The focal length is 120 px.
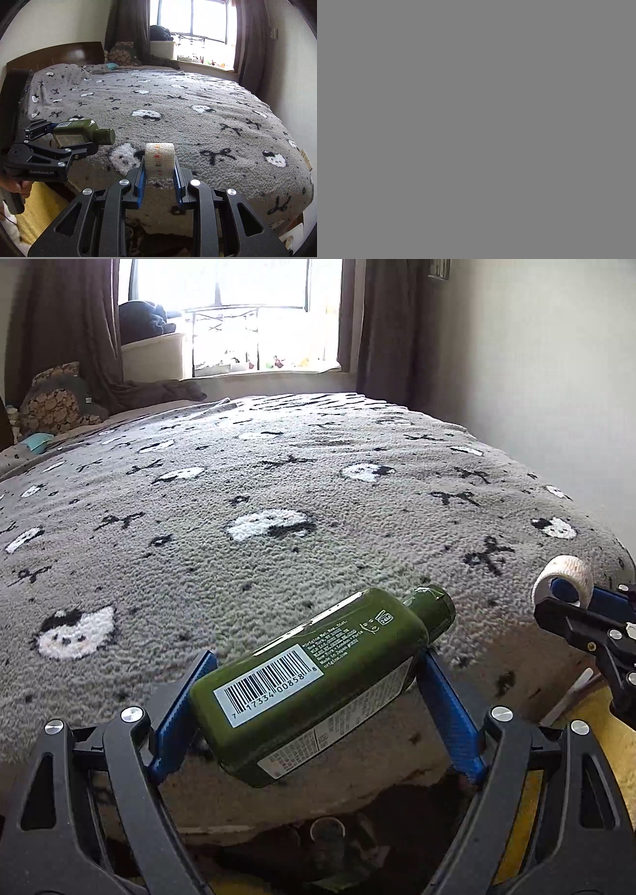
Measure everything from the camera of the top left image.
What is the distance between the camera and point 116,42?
1.54 m

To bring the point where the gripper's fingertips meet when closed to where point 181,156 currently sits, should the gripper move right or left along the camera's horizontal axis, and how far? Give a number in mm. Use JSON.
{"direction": "right", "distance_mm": 46}

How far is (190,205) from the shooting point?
61mm

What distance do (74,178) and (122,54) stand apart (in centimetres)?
182.4

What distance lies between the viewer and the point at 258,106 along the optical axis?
1.738 feet

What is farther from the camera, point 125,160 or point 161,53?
point 161,53

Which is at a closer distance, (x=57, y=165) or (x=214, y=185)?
(x=57, y=165)

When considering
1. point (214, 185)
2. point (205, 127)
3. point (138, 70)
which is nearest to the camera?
point (214, 185)

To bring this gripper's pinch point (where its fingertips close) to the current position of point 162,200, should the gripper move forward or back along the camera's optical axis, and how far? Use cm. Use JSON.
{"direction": "forward", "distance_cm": 5.7}

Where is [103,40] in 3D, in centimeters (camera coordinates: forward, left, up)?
(146.1, 89.9, 148.3)

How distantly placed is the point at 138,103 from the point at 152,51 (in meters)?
1.58

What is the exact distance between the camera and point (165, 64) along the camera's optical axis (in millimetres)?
1587

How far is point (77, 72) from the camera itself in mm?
842

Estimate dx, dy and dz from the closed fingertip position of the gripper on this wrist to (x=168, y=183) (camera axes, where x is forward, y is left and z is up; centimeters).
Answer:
(6.8, -1.7, -5.7)

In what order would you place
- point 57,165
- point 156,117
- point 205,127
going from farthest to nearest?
point 156,117
point 205,127
point 57,165

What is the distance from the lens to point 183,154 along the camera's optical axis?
0.781 ft

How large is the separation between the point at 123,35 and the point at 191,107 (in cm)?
187.4

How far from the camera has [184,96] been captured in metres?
0.54

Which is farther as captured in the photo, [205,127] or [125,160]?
[205,127]

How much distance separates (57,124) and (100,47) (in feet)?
6.37

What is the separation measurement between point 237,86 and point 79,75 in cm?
150.3

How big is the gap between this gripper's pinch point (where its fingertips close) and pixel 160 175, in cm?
2.8

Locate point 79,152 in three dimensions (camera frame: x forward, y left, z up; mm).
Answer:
(119, 91, -25)

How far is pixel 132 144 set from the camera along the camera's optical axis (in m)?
0.26

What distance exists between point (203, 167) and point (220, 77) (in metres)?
1.74

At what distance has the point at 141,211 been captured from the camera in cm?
20.2

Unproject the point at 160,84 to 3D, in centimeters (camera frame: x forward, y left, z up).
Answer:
(70.0, -1.5, 27.5)
